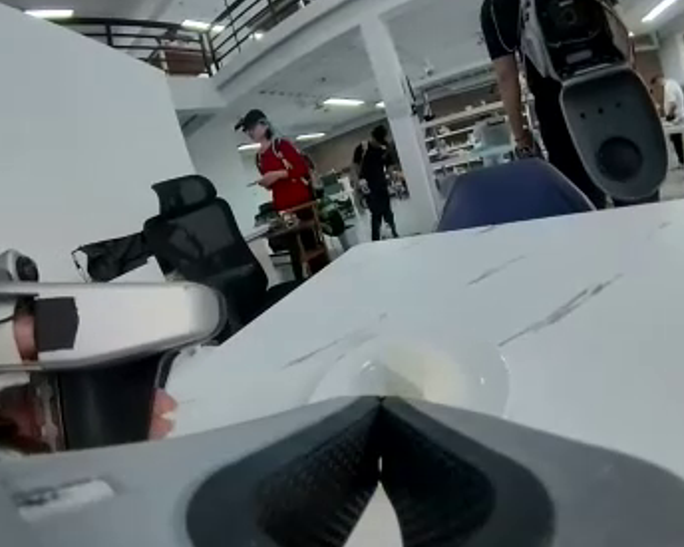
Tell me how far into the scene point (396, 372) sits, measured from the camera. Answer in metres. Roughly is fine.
0.24m
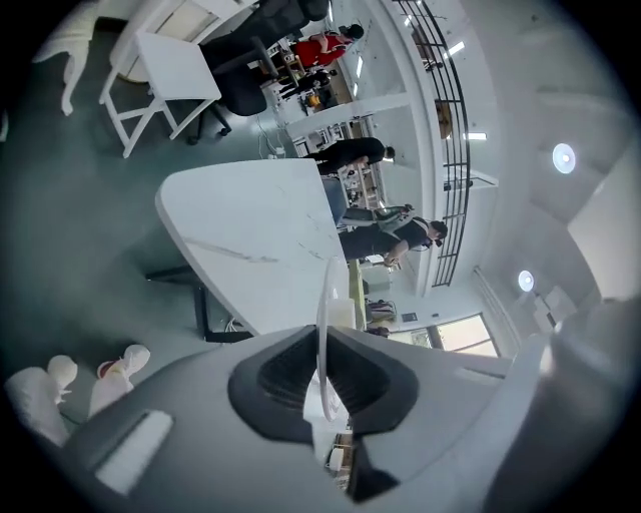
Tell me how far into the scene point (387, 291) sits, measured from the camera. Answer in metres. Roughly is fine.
5.05m
